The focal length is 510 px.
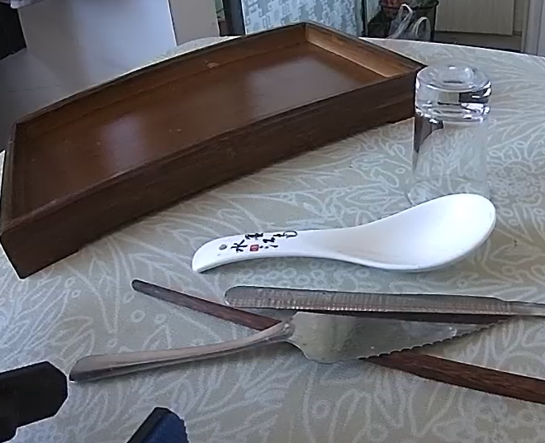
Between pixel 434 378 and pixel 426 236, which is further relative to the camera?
pixel 426 236

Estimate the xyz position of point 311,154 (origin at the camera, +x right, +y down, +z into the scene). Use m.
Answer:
(0.023, -0.040, 0.299)

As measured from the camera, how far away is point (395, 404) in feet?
0.522

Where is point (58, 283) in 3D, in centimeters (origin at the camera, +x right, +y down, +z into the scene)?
(-11.2, 2.9, 24.5)

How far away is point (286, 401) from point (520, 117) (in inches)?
9.81

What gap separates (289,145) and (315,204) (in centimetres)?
5.2

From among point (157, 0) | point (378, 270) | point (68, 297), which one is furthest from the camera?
point (157, 0)

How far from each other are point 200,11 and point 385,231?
29.99 inches

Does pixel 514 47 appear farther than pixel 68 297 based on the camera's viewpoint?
Yes

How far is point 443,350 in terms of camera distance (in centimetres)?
17.3

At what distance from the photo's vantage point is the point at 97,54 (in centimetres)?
88.5

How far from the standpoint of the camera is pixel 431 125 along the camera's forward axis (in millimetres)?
215

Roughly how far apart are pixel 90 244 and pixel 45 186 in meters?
0.078

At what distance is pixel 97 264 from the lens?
0.251m

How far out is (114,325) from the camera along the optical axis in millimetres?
214

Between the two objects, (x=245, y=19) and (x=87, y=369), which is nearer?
(x=87, y=369)

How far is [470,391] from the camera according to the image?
0.156 meters

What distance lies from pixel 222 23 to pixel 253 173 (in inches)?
32.52

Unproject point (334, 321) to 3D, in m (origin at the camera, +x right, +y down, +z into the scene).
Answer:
(0.023, 0.038, 0.188)

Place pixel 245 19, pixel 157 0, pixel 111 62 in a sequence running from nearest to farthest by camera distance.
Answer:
pixel 157 0 < pixel 111 62 < pixel 245 19

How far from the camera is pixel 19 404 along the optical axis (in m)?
0.132

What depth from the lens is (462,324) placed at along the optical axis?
17.8 centimetres

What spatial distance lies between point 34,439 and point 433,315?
0.542 feet
